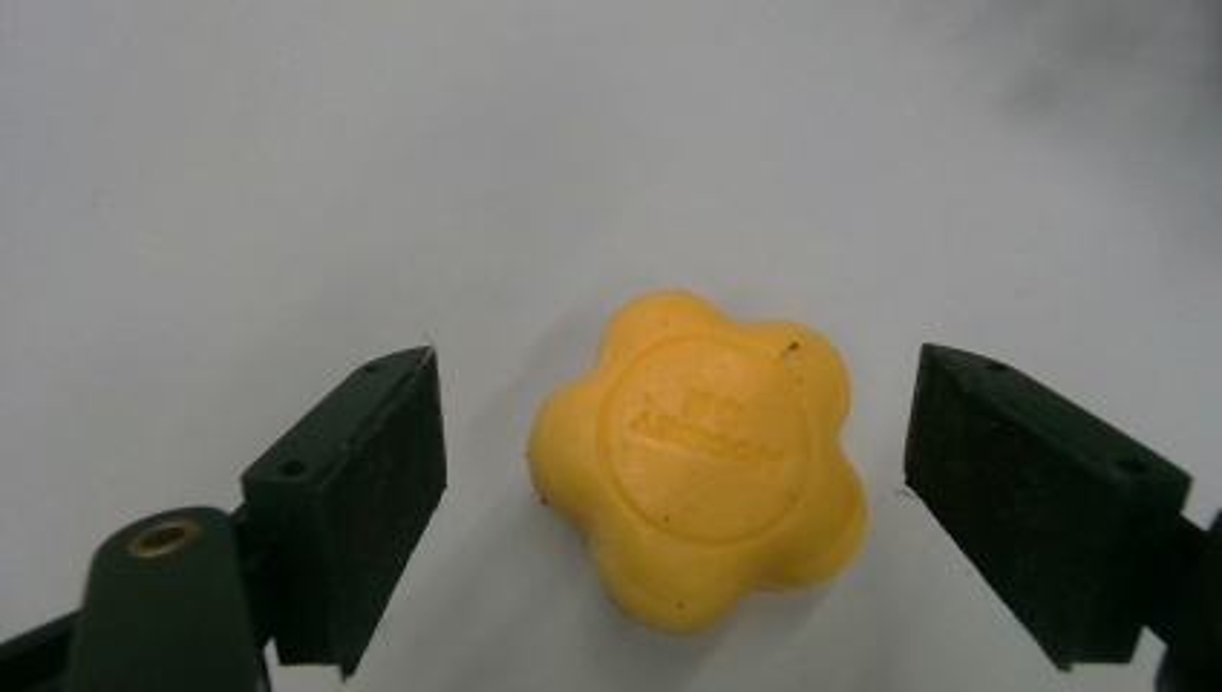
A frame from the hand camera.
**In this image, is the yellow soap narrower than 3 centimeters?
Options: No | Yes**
No

